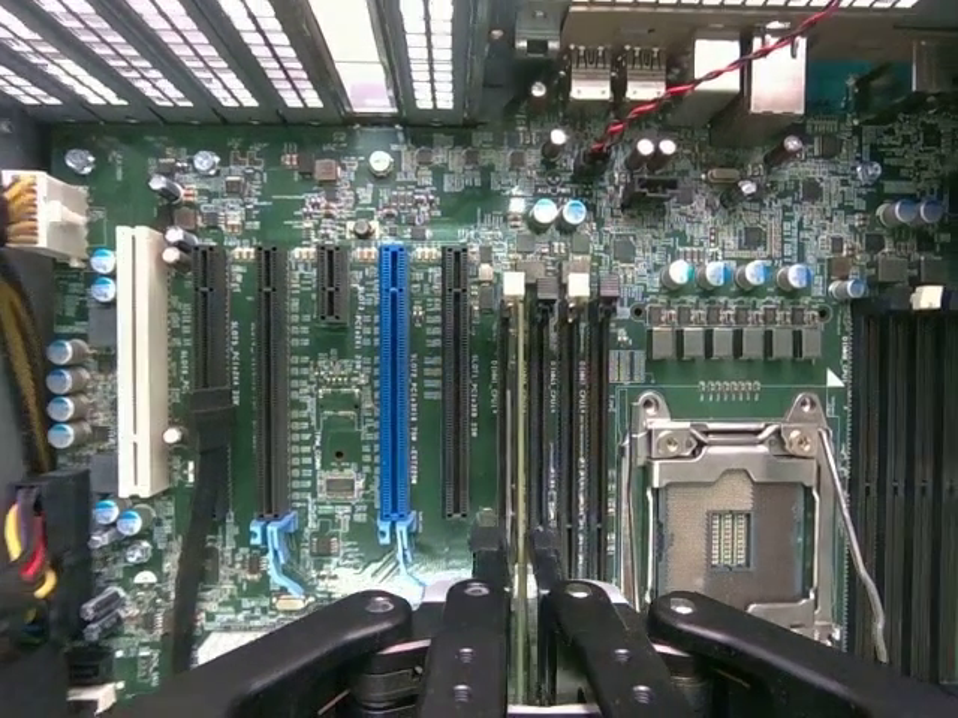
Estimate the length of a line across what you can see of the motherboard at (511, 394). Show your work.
Physical span ≈ 27.1 cm
Edges: (58, 413), (852, 380)
Span in the image = √((852 − 58)² + (413 − 380)²) = 795 px
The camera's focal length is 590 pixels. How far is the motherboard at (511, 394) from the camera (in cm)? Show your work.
Depth = focal length × physical span ÷ span in the image = 590 × 27.1 ÷ 795 = 20.1 cm
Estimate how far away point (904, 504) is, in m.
0.207
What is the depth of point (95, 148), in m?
0.196
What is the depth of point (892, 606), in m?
0.206
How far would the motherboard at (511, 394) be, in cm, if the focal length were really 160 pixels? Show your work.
Depth = focal length × physical span ÷ span in the image = 160 × 27.1 ÷ 795 = 5.5 cm
